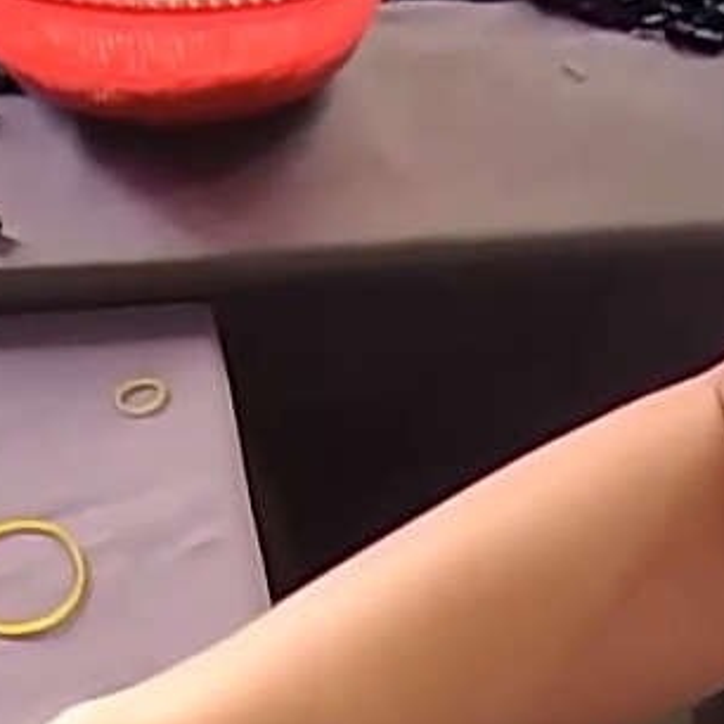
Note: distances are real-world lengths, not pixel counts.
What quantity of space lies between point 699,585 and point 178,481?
20.7 centimetres

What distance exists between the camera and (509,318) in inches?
24.91

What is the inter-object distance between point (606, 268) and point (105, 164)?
0.742ft

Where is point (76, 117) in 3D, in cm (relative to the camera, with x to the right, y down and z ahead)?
(-13.0, -11.1, 65.8)

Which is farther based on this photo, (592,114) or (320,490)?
(592,114)

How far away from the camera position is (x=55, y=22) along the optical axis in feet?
1.944

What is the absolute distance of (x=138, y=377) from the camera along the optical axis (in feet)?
1.826

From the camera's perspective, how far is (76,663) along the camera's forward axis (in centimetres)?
46.0

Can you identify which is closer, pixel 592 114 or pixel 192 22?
pixel 192 22

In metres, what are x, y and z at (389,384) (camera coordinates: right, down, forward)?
(0.012, 0.010, 0.634)

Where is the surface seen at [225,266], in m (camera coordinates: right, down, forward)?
(-0.057, -0.040, 0.601)

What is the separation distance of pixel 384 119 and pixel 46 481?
0.271 metres

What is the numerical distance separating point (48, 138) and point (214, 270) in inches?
4.84

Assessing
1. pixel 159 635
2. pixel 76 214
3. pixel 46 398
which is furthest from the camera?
pixel 76 214

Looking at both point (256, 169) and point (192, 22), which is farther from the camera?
point (256, 169)

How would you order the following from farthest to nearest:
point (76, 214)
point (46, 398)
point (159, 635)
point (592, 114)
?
point (592, 114) → point (76, 214) → point (46, 398) → point (159, 635)

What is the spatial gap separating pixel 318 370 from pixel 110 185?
0.404ft

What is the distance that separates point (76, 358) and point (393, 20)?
29.2 centimetres

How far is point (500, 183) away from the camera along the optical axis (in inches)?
26.32

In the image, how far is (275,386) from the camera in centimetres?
62.1

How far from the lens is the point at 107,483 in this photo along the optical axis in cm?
51.8

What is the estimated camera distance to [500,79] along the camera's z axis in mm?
735

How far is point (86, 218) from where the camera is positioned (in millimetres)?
612
